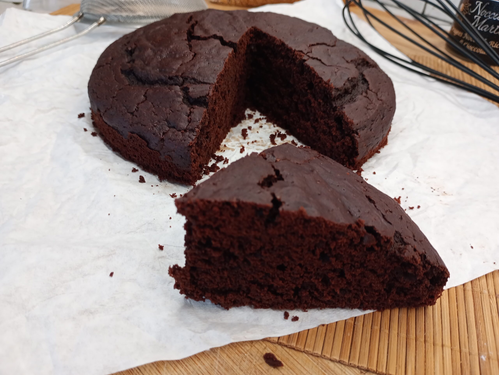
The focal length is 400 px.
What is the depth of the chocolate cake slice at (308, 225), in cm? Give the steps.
Endpoints: (169, 267), (448, 274)
Actual size ≈ 12.8 cm
Apparent size = √((448 - 169)² + (274 - 267)²) = 279 px
Depth = focal length × actual size / apparent size = 400 × 12.8 / 279 = 18.4 cm
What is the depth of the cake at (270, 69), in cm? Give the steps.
Endpoints: (91, 110), (392, 83)
Actual size ≈ 22.0 cm
Apparent size = √((392 - 91)² + (110 - 83)²) = 302 px
Depth = focal length × actual size / apparent size = 400 × 22.0 / 302 = 29.1 cm
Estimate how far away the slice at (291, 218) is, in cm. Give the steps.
Endpoints: (169, 267), (449, 274)
Actual size ≈ 12.8 cm
Apparent size = √((449 - 169)² + (274 - 267)²) = 280 px
Depth = focal length × actual size / apparent size = 400 × 12.8 / 280 = 18.3 cm
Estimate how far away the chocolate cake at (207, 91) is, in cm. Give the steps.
Endpoints: (91, 106), (391, 79)
Actual size ≈ 21.9 cm
Apparent size = √((391 - 91)² + (106 - 79)²) = 301 px
Depth = focal length × actual size / apparent size = 400 × 21.9 / 301 = 29.1 cm
